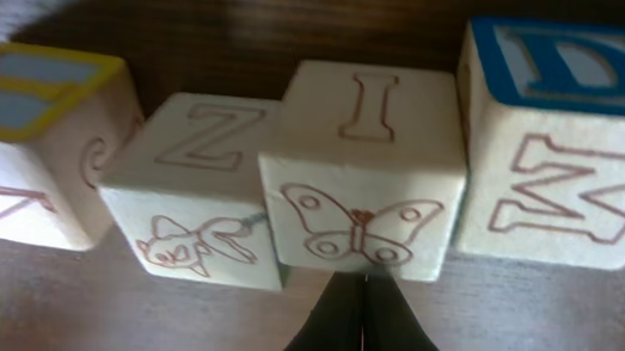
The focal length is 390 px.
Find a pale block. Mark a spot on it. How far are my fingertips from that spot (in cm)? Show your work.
Where the fingertips would meet: pixel (360, 277), depth ~ 9.5 cm
Pale block: pixel (362, 161), depth ~ 5.6 cm
Forward = object depth - fingertip depth = 5.6 - 9.5 = -3.9 cm
Right of the fingertips ~ 0.0 cm
Down from the fingertips ~ -3.1 cm
Straight-line distance = sqrt(forward**2 + right**2 + down**2) = sqrt((-3.9)**2 + 0.0**2 + (-3.1)**2) = 5.0 cm
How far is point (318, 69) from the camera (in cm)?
7.5
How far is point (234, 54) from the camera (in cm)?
8.1
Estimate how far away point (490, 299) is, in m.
0.127
